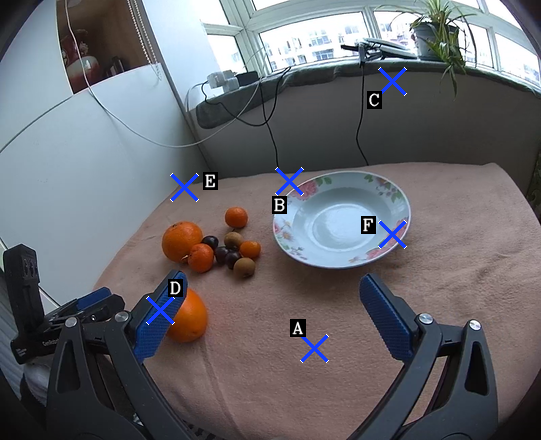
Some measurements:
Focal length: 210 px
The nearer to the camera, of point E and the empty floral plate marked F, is the empty floral plate marked F.
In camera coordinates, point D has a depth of 7.5 centimeters.
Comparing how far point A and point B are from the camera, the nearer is point A.
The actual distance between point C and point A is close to 52.1 centimeters.
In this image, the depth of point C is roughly 34.3 centimeters.
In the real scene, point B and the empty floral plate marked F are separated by 23.8 centimeters, point to point.
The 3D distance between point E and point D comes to 53.0 centimeters.
